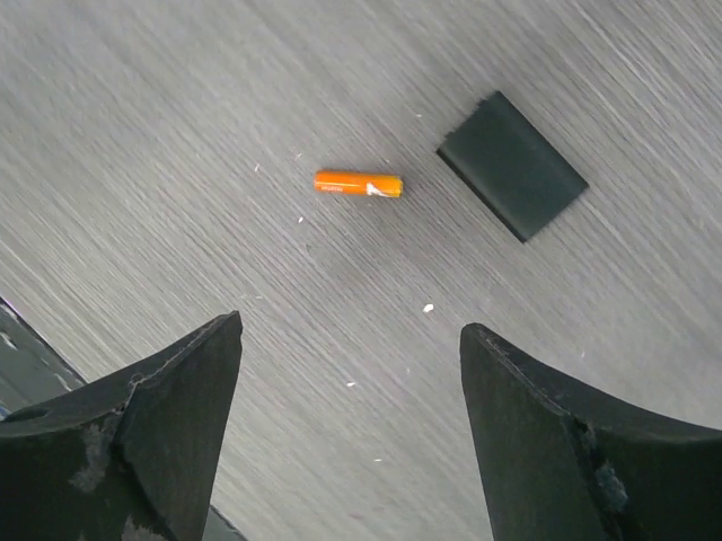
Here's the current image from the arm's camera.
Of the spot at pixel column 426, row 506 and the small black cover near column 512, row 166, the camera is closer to the small black cover near column 512, row 166.
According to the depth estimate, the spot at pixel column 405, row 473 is 28.1 cm from the camera.
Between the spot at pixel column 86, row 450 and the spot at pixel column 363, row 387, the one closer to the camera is the spot at pixel column 86, row 450.
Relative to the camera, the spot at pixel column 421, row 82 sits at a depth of 23.0 cm.
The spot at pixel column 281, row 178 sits 25.0 cm from the camera.
